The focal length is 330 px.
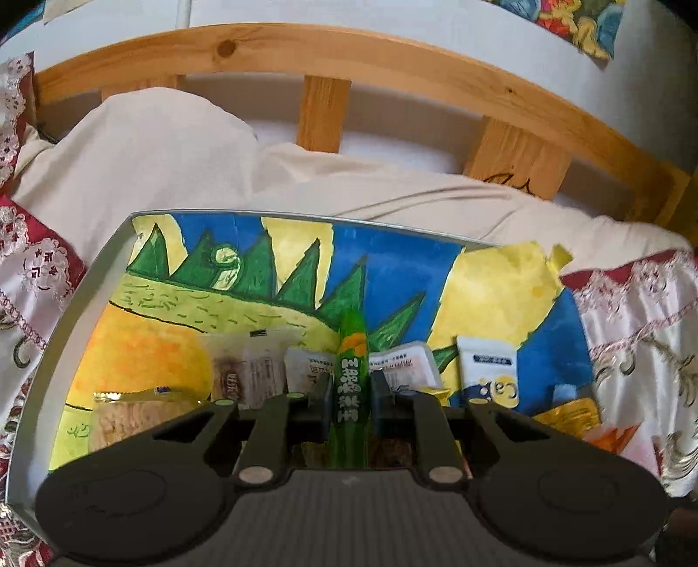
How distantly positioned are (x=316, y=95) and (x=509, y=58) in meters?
0.24

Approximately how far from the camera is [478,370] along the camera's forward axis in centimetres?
19.1

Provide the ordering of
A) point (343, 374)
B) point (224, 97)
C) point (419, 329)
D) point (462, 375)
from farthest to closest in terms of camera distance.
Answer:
point (224, 97)
point (419, 329)
point (462, 375)
point (343, 374)

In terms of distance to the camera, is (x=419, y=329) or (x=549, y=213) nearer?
(x=419, y=329)

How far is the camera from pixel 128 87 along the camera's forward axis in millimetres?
240

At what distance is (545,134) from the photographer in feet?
0.88

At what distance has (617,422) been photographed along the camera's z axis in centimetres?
17.3

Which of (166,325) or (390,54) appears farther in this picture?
(390,54)

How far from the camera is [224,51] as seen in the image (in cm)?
22.9

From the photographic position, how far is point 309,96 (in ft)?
0.89

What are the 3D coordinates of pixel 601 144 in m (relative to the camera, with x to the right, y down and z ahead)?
(0.294, -0.187, 0.260)

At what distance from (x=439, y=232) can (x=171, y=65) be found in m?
0.33

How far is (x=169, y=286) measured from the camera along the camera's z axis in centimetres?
21.6

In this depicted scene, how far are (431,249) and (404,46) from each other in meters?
0.20

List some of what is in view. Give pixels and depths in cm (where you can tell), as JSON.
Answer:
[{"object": "tray", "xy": [56, 348]}, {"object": "green snack stick", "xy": [350, 384], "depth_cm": 14.4}]

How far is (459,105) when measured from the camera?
0.26 meters

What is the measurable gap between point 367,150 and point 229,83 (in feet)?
0.55

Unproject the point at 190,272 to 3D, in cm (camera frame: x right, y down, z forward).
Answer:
(-12.2, -2.4, 22.4)
